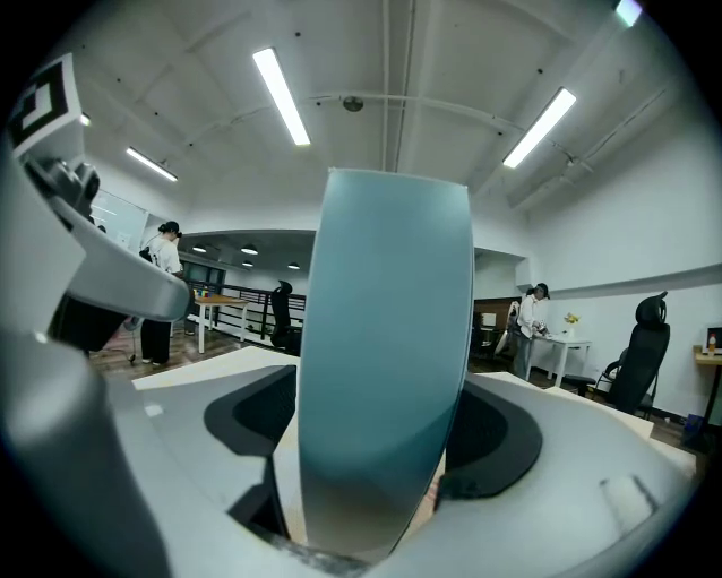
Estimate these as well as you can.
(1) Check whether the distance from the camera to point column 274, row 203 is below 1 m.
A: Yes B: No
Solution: B
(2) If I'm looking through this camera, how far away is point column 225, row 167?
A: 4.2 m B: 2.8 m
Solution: B
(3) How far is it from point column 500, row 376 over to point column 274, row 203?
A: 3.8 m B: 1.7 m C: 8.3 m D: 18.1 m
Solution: A
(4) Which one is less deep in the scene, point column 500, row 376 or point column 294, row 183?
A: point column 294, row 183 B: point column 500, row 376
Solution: B
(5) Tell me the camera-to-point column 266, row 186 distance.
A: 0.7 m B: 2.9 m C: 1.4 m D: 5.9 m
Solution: B
